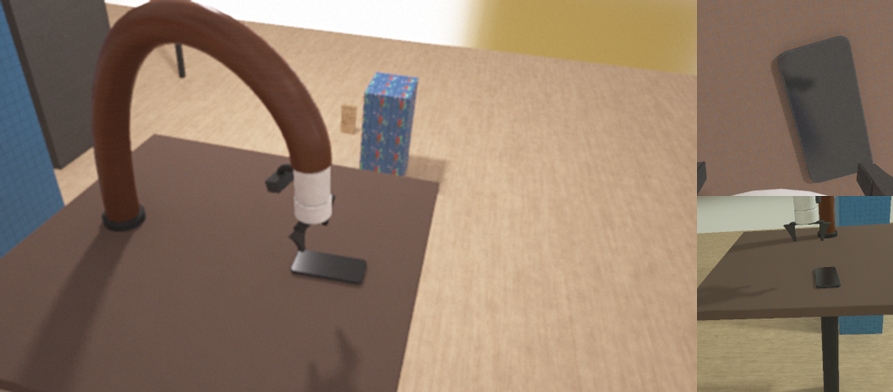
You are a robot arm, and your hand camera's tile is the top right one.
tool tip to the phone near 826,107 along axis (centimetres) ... 11
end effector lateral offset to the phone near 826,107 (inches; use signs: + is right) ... 2
